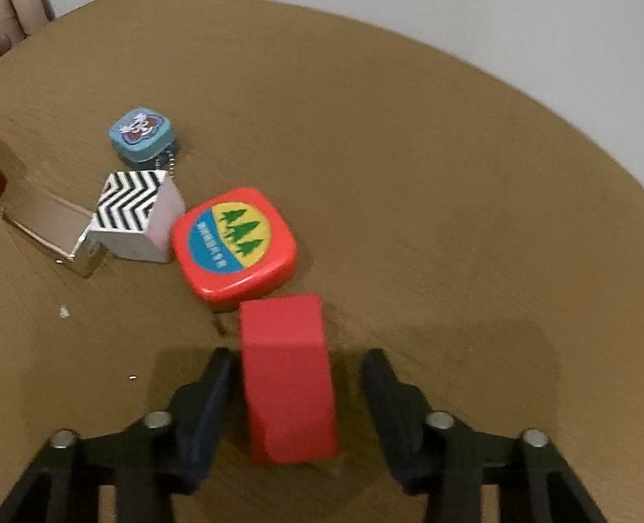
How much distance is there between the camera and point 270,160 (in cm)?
17.8

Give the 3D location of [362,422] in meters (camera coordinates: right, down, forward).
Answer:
(0.017, 0.065, 0.122)

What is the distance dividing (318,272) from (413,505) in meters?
0.113

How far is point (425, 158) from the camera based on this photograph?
0.187m

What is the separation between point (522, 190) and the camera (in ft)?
0.608

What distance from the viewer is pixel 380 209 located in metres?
0.170

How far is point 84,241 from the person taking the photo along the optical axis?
0.127 m

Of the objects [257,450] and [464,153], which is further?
[464,153]

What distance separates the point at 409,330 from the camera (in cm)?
14.3

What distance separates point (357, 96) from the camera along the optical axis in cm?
20.8

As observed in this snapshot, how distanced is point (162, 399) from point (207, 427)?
56 mm

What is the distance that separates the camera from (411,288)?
0.152 meters

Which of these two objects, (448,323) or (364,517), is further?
(448,323)

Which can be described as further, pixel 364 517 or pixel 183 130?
pixel 183 130

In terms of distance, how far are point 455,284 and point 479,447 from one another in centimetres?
9.4

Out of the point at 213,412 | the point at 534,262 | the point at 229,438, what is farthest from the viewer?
the point at 534,262

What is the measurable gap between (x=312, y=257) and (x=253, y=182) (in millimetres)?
54

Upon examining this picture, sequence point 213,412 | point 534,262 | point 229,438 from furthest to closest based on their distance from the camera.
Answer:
point 534,262 → point 229,438 → point 213,412

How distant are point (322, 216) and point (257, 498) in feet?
0.438

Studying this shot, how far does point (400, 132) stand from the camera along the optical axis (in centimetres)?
19.5

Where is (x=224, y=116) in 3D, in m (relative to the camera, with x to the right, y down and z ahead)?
(-0.061, -0.093, 0.191)

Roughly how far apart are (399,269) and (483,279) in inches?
1.80

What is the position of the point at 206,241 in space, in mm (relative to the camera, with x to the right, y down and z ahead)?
(-47, -8, 132)
